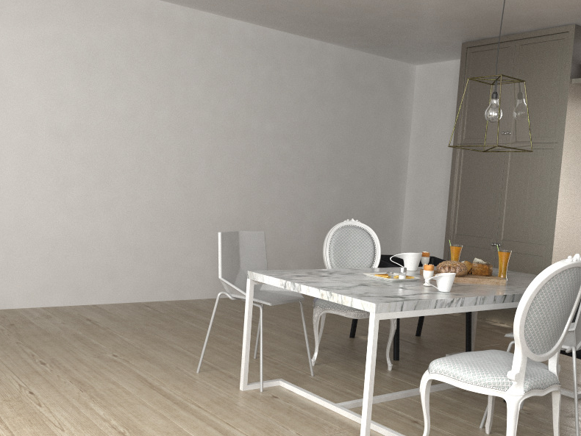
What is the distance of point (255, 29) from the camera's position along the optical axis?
566 cm

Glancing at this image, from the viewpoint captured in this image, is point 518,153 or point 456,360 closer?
point 456,360

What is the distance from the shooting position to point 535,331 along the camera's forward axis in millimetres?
2288

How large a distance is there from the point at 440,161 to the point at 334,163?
1.13 metres

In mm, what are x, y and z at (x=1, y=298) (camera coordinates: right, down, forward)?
(-2028, 562, 4565)

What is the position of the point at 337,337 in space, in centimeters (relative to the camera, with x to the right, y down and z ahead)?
(32, 82, 442)

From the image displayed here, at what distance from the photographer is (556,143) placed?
5.03m

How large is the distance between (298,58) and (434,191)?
76.7 inches

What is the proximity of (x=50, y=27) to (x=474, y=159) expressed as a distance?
3533mm

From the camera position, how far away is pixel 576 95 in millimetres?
5015

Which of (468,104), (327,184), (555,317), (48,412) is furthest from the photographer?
(327,184)

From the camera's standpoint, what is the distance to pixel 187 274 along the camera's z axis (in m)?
5.44

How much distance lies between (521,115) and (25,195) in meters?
3.32

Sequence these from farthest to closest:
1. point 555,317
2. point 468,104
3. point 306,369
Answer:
point 468,104 > point 306,369 > point 555,317

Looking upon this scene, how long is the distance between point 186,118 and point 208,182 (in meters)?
0.57

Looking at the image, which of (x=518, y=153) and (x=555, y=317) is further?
(x=518, y=153)

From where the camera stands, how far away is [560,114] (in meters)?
5.01

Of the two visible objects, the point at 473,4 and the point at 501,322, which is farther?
the point at 501,322

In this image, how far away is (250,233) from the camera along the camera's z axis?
3.57 metres

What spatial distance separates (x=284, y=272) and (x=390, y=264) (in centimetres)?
110

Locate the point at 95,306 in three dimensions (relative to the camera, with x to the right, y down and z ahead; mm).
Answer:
(-1467, 669, 4889)

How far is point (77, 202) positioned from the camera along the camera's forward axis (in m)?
4.84

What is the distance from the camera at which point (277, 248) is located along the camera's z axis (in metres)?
5.98
